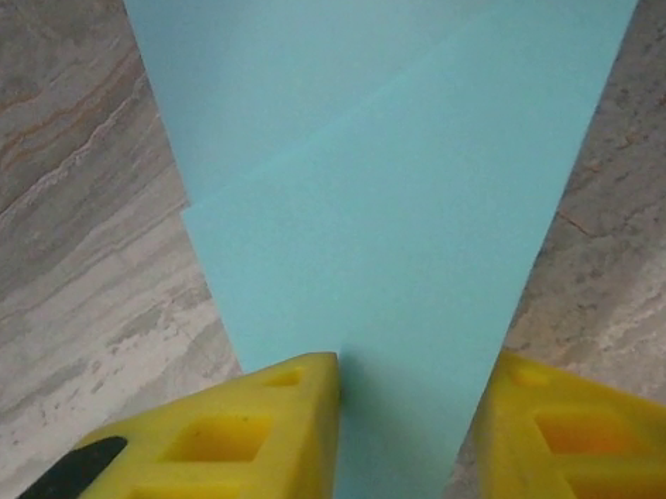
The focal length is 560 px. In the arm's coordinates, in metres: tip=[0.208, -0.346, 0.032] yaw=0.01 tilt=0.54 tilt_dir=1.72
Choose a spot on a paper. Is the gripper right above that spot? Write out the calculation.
Paper: at (378, 64)
Spot straight below the gripper: (401, 382)
Offset right in the picture ≈ -0.003 m
Offset up in the picture ≈ 0.055 m
Picture right, in the arm's axes = (cos(yaw), sin(yaw)) = (cos(0.01), sin(0.01)) = (1.000, 0.010)
Picture up, in the arm's axes = (-sin(yaw), cos(yaw)) = (-0.010, 1.000)
Move = offset right · picture right + offset up · picture up = -0.003 · (1.000, 0.010) + 0.055 · (-0.010, 1.000) = (-0.004, 0.055) m
New position = tip + move = (0.208, -0.346) + (-0.004, 0.055) = (0.204, -0.291) m
Distance to move = √((-0.004)² + 0.055²) = 0.055 m
Lined up (within 0.02 m)? 0.055 ≥ 0.02, so no
